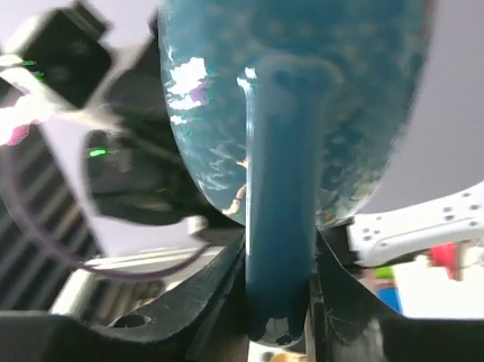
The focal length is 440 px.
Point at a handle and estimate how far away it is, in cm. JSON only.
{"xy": [288, 96], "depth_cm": 8.9}
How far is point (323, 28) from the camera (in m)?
0.090
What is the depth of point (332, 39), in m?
0.091
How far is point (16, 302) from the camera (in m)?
2.237
